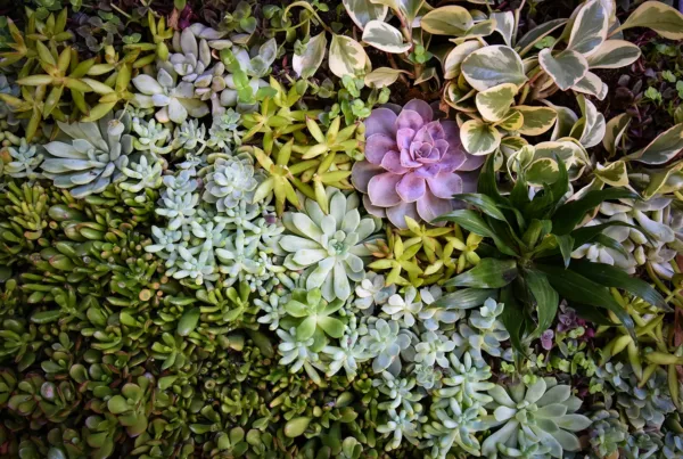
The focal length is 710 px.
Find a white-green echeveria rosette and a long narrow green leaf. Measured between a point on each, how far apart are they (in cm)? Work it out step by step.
White-green echeveria rosette: at (329, 244), depth ≈ 66.2 cm
Long narrow green leaf: at (619, 281), depth ≈ 64.7 cm
Offset in the image plane ≈ 26.6 cm
Depth offset = 66.2 − 64.7 = 1.5 cm
Distance = √(offset in the image plane² + depth offset²) = √(26.6² + 1.5²) = 26.6 cm
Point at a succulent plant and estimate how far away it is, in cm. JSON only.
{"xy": [412, 164], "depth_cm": 65.3}
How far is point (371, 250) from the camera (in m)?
0.670
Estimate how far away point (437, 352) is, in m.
0.667
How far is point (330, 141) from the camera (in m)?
0.654
